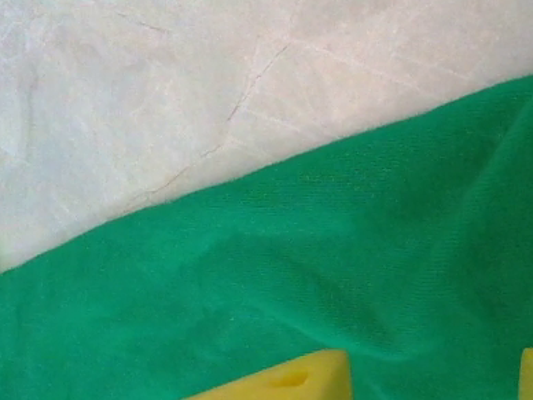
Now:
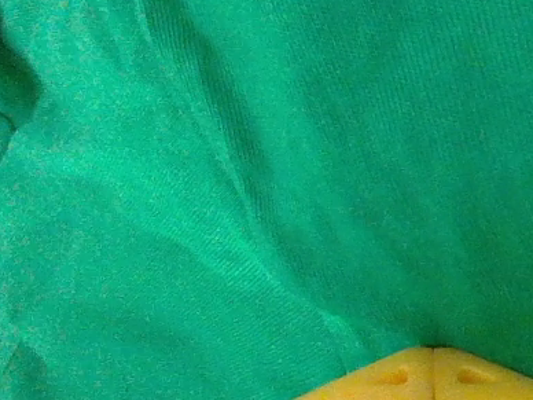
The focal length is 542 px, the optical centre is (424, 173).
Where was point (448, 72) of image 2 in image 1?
out of view
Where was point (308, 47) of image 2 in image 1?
out of view
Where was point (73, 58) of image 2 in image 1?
out of view
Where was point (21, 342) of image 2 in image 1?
out of view
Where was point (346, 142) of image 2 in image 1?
out of view
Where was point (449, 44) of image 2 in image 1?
out of view
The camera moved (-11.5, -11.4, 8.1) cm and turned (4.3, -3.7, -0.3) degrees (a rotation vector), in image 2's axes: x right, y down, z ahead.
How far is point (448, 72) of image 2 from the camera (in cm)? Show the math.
In image 1: out of view, so can't triangulate
Depth: about 7.5 cm
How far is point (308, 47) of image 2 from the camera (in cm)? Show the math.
In image 1: out of view, so can't triangulate
Depth: about 8.4 cm
